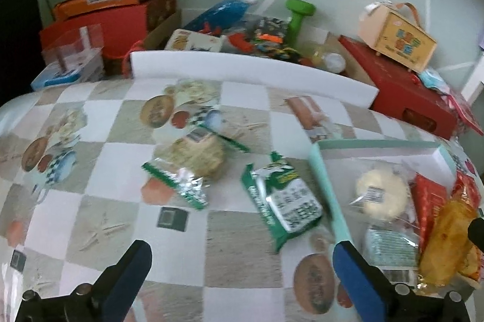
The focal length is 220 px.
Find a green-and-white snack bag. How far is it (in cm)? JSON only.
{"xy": [288, 208], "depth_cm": 17.4}
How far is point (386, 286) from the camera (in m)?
0.07
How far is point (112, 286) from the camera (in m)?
0.07
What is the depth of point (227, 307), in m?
0.15
